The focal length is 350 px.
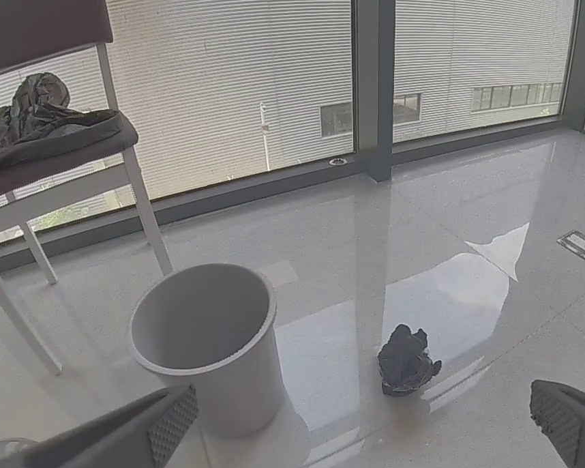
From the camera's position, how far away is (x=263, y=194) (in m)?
1.276

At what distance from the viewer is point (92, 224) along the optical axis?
1130 millimetres

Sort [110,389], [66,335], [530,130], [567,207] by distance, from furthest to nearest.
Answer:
[530,130] → [567,207] → [66,335] → [110,389]

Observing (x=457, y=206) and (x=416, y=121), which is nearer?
(x=457, y=206)

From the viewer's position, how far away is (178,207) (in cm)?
118.5

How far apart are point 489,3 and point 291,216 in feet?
4.315

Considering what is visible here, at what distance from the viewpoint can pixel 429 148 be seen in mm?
1442

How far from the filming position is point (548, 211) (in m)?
1.024

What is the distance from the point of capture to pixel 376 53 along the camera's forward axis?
1059 mm

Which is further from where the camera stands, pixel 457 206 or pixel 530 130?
pixel 530 130

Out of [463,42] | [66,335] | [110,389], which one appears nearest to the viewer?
[110,389]

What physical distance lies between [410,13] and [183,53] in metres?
0.857

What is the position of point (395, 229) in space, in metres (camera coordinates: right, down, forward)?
(0.309, -0.012, 1.037)

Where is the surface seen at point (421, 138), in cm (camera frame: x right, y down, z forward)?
(57.8, -43.3, 149.1)

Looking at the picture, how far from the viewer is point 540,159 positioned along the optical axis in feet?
4.484

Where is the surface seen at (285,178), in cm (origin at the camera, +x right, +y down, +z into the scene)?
(-2.8, -20.0, 127.7)

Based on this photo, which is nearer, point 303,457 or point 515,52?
point 303,457

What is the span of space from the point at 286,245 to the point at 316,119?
21.55 inches

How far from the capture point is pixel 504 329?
0.684 m

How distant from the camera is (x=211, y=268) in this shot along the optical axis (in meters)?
0.606

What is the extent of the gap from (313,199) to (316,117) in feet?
1.062

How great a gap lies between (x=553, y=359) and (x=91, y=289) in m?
1.161

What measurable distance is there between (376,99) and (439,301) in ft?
2.402
